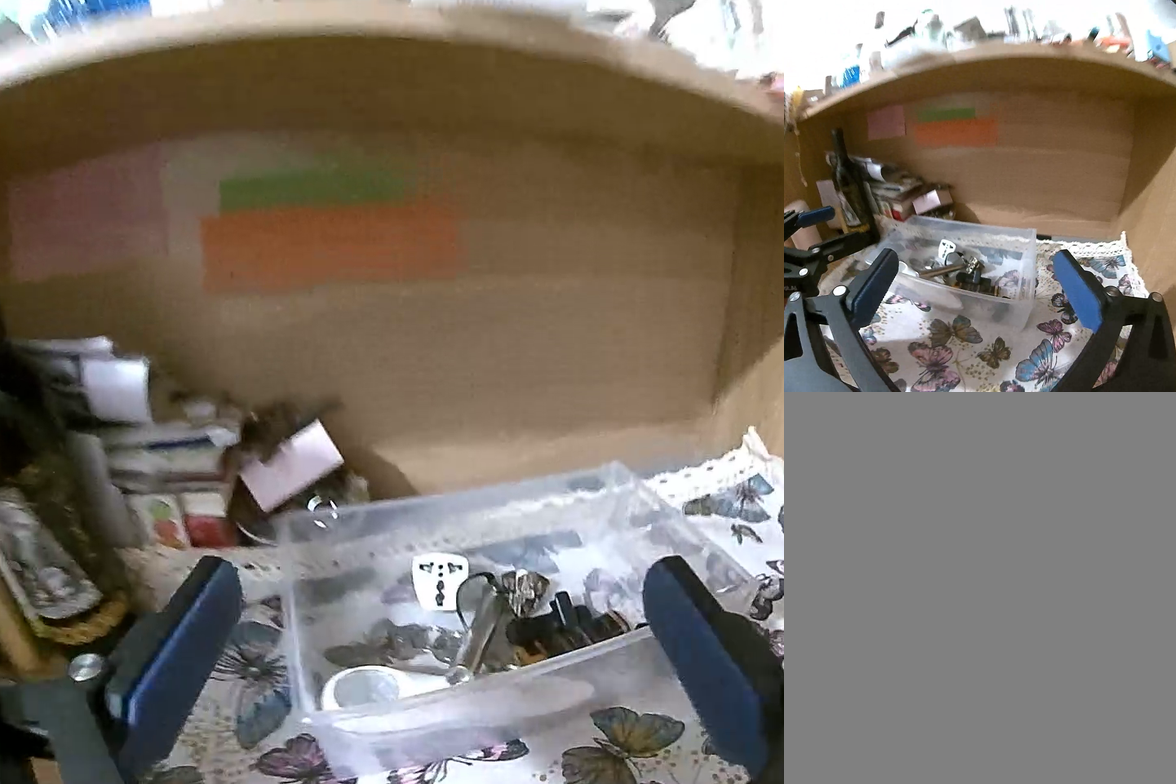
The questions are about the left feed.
Can I get the width of the white plug adapter at pixel (441, 581)? A rough figure will do. Tell me briefly. Measured across, the white plug adapter at pixel (441, 581) comes to 32mm.
How far away does the white plug adapter at pixel (441, 581) sit from the point where this was shot? A rough figure will do. Tell me briefly. Looking through the camera, the white plug adapter at pixel (441, 581) is about 313mm away.
How far away does the silver metal cylinder at pixel (484, 632) sit from the point where this was shot? A rough figure will do. Tell me briefly. The estimated depth of the silver metal cylinder at pixel (484, 632) from the camera is 287mm.
